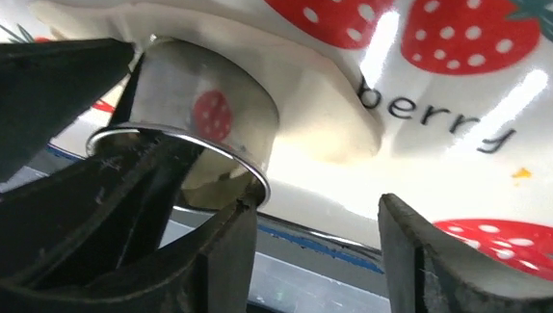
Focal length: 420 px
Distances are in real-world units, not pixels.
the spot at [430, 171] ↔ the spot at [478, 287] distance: 4.1 inches
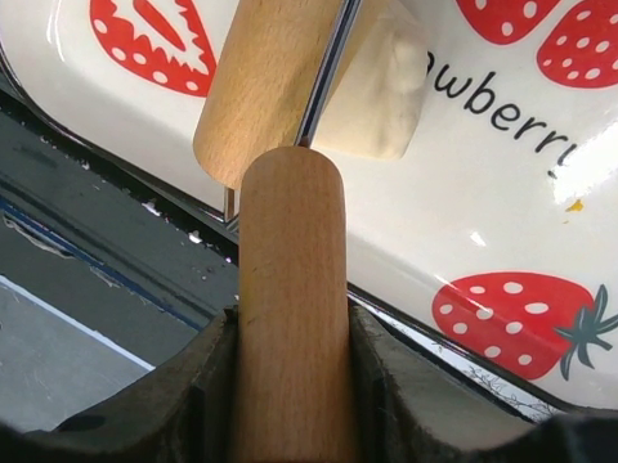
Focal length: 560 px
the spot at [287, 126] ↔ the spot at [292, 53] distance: 1.0 inches
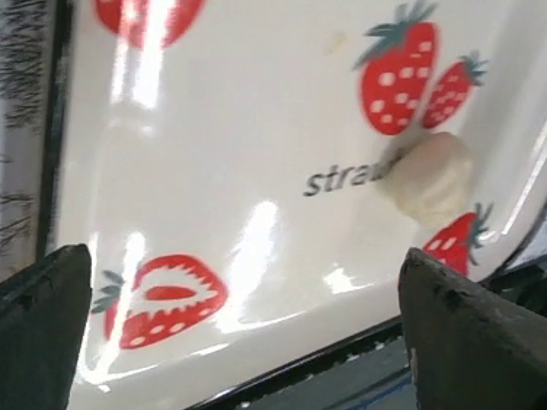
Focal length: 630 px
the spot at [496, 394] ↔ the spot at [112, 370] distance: 7.7 inches
